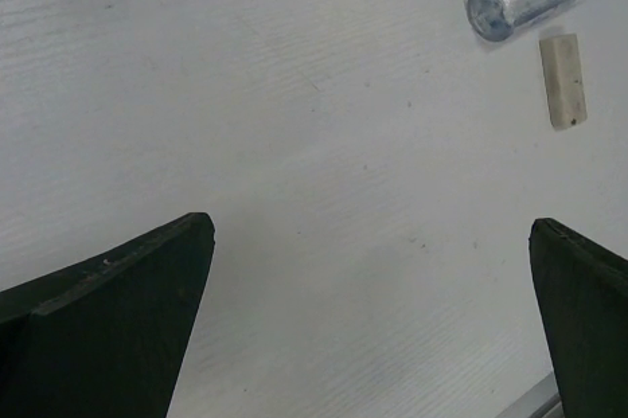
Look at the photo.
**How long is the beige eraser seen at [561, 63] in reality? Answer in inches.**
~2.1in

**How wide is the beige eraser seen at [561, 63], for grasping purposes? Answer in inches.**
~0.8in

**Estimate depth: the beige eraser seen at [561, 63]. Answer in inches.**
~12.0in

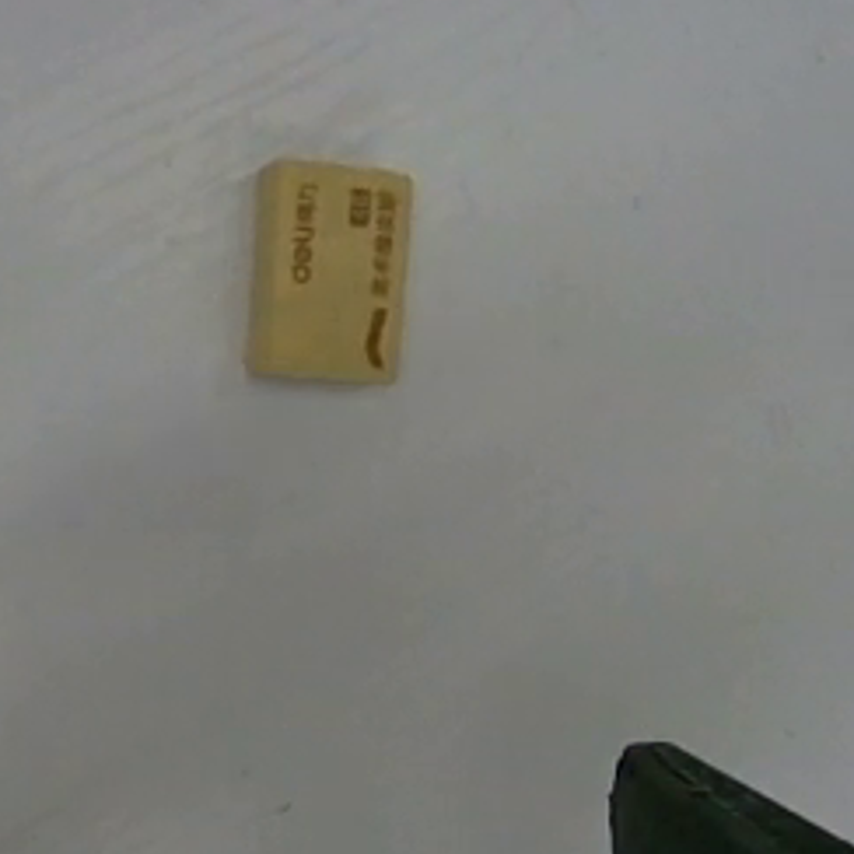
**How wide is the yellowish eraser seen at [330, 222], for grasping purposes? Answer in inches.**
~0.9in

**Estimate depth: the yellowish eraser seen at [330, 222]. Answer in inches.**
~8.1in

